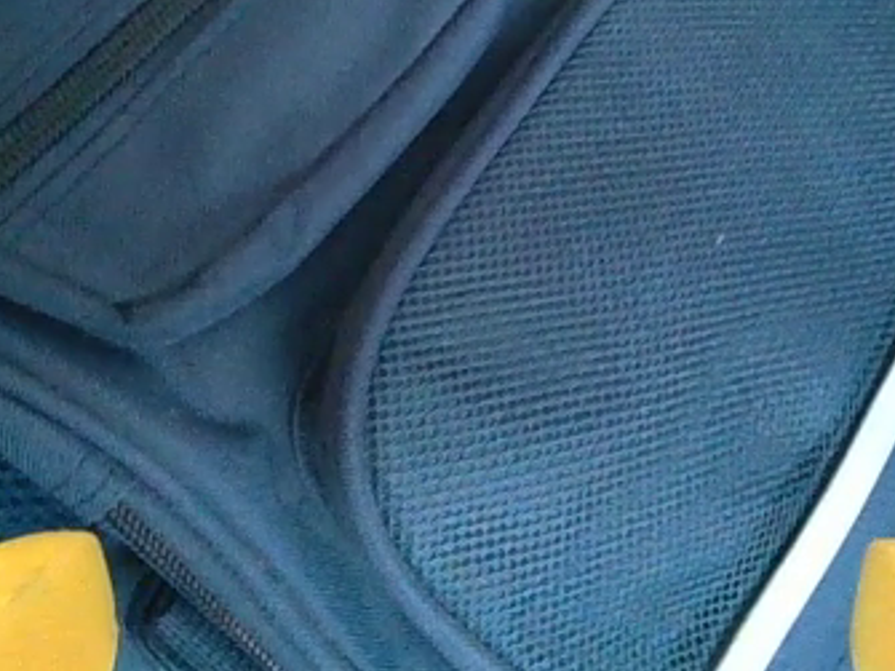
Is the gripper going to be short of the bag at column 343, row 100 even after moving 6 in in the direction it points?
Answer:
No.
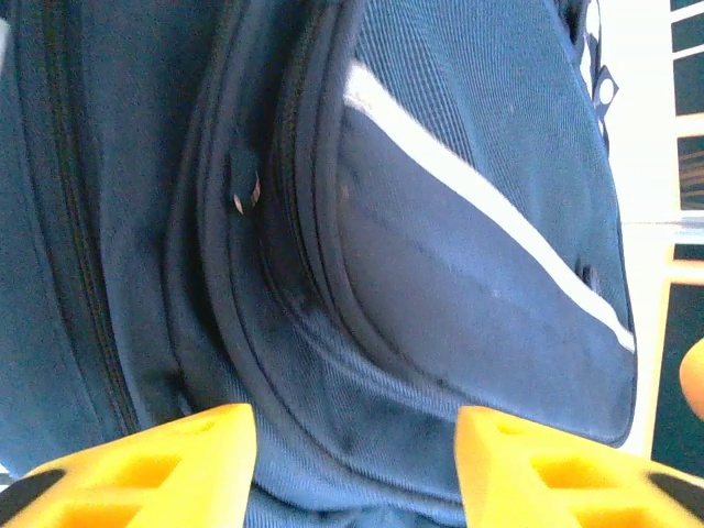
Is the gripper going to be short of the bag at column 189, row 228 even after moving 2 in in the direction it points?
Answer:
No.
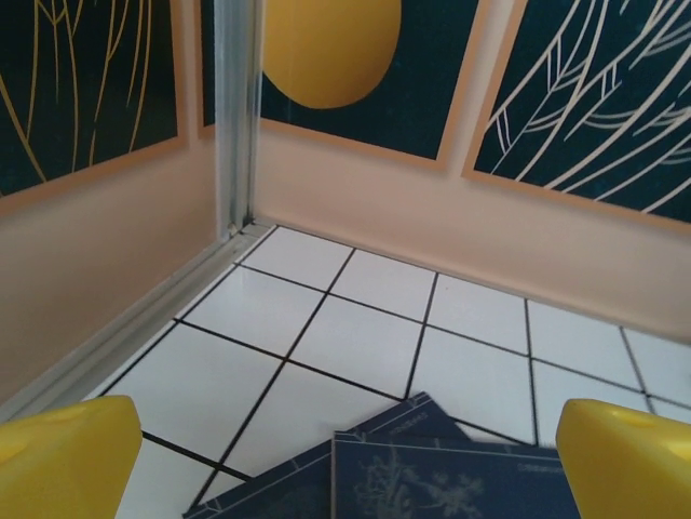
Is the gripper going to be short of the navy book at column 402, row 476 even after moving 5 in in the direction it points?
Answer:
No.
